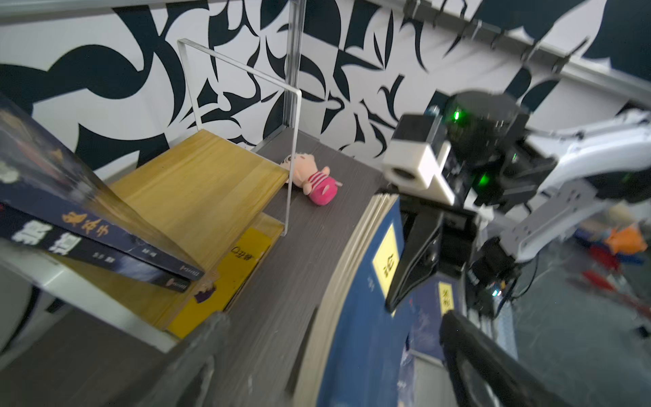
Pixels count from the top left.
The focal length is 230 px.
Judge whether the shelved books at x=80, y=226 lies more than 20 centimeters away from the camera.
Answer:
No
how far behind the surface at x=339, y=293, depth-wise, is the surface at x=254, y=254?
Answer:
Approx. 35.1 centimeters
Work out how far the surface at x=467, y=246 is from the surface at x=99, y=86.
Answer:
Approx. 54.0 centimeters
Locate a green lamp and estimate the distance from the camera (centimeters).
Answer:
x=456, y=114, 22.1 centimeters
